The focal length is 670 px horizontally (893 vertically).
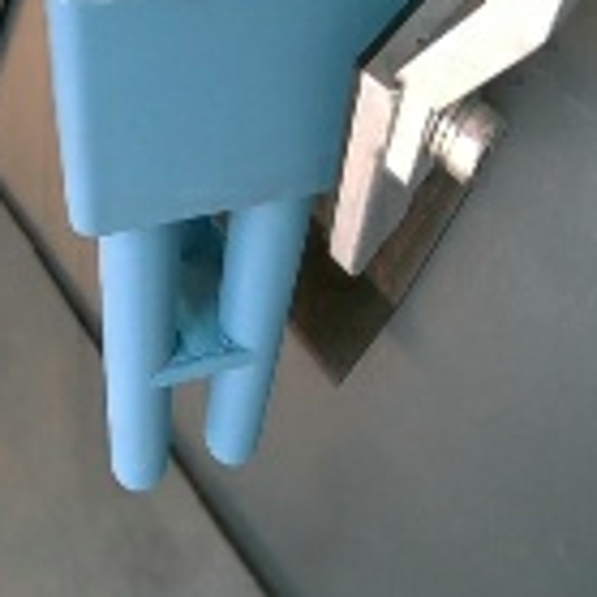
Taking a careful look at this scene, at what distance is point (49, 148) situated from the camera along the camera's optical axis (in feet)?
1.390

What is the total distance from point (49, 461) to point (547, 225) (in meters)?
0.292

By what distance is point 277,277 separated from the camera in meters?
0.169

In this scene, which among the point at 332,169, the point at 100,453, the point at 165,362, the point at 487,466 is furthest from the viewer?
the point at 100,453

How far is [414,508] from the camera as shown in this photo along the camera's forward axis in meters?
0.349

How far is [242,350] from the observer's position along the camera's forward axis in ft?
0.608

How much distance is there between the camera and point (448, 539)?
13.53 inches

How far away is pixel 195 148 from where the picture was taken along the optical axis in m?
0.125

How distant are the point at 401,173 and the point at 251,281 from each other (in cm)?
6.5

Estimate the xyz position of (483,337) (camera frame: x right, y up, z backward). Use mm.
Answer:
(82, -12, -320)

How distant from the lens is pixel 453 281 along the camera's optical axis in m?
0.321

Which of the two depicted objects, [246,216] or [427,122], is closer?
[427,122]

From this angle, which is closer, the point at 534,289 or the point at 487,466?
the point at 534,289

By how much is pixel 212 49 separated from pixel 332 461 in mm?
274

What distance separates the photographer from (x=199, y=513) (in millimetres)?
396

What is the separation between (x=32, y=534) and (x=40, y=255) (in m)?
0.142

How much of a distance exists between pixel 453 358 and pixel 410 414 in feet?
0.102

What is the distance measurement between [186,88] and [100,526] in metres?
0.319

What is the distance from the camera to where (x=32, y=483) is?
1.293 feet

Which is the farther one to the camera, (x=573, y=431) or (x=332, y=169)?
(x=573, y=431)

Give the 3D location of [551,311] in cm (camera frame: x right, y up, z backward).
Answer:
(10.7, -0.3, -30.5)

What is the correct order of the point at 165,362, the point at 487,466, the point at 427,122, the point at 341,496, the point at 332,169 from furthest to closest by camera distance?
the point at 341,496 > the point at 487,466 > the point at 165,362 > the point at 332,169 > the point at 427,122

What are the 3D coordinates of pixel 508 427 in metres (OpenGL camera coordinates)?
(0.093, -0.043, -0.321)
